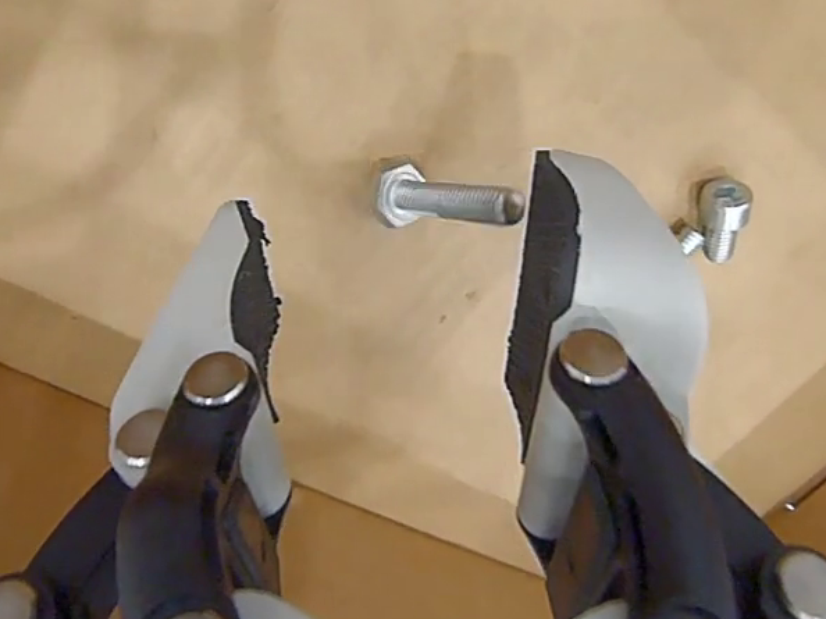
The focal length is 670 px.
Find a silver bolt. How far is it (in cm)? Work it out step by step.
Location: (725, 201)
Opposite edges: (725, 178), (725, 262)
Apparent size = 262 - 178 = 84 px
Actual size ≈ 2.2 cm
Depth = focal length · actual size / apparent size = 670 · 2.2 / 84 = 17.5 cm
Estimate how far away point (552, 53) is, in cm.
15.0
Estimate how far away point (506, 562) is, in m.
0.23
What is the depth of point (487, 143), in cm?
15.8
